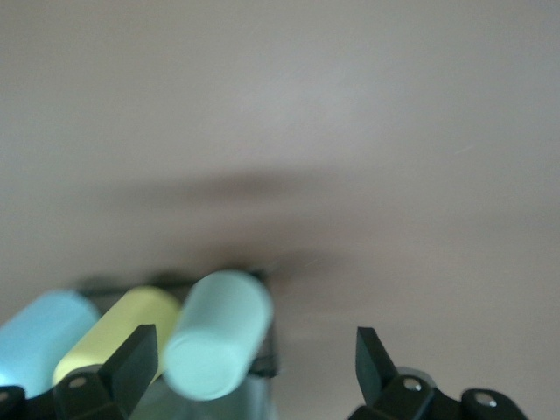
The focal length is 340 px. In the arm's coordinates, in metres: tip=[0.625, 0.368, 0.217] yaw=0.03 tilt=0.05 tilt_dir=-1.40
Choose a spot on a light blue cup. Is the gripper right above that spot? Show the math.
Light blue cup: at (214, 343)
Going straight down, the gripper lands at: (269, 233)
Gap right in the image: about -0.035 m
Gap up in the image: about -0.041 m
Image right, in the arm's axes = (cos(yaw), sin(yaw)) = (cos(0.03), sin(0.03)) = (1.000, 0.030)
Image up, in the arm's axes = (-sin(yaw), cos(yaw)) = (-0.030, 1.000)
Move = gap right * image right + gap up * image up = -0.035 * (1.000, 0.030) + (-0.041) * (-0.030, 1.000) = (-0.034, -0.042) m
Target = tip + move = (0.625, 0.368) + (-0.034, -0.042) = (0.591, 0.326) m
Distance to move = sqrt((-0.034)^2 + (-0.042)^2) = 0.054 m
Lined up (within 0.02 m)? 0.054 >= 0.02, so no
